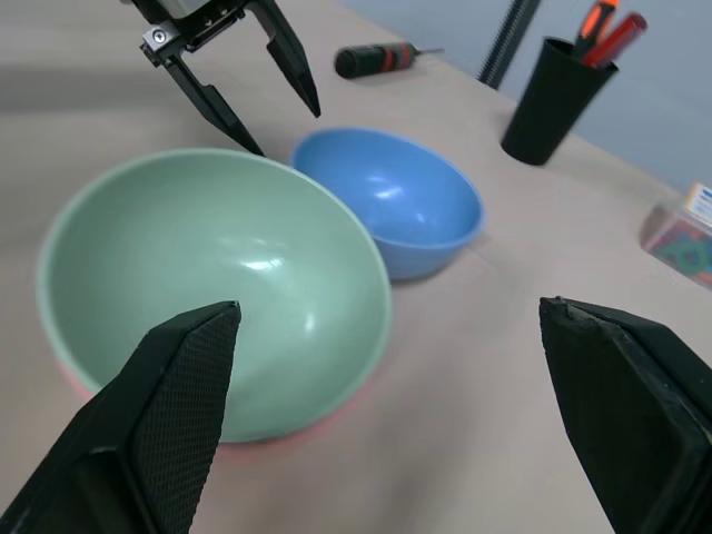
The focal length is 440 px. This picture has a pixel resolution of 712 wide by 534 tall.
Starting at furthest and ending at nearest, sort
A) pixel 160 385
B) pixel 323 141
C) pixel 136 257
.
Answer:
1. pixel 323 141
2. pixel 136 257
3. pixel 160 385

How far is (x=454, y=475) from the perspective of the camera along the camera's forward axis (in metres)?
0.219

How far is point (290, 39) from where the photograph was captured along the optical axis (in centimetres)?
27.3

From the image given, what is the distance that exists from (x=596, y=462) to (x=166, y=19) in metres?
0.294

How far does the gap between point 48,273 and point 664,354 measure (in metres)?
0.174

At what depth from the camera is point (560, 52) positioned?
17.06 inches

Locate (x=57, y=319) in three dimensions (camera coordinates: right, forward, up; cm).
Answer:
(-9.8, 14.5, -1.8)

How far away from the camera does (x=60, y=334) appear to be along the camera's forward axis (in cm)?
14.2

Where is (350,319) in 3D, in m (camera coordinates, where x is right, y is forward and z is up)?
(0.001, 0.228, -0.028)

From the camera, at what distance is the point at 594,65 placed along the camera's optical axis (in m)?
0.435

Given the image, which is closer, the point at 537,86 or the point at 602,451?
the point at 602,451

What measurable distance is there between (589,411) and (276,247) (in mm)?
198

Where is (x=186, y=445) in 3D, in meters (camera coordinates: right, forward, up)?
(-0.026, 0.071, -0.029)

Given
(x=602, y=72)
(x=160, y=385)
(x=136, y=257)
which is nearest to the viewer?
(x=160, y=385)

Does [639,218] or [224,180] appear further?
[639,218]

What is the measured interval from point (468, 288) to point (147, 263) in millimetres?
222

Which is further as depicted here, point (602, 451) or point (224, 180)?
point (224, 180)

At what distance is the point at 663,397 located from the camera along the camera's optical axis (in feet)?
0.199

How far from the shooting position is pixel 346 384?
0.587ft

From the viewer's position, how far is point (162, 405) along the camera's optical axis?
0.209ft

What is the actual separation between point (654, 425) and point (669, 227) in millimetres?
466

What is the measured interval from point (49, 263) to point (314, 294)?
0.132 m

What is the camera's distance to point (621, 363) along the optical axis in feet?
0.225
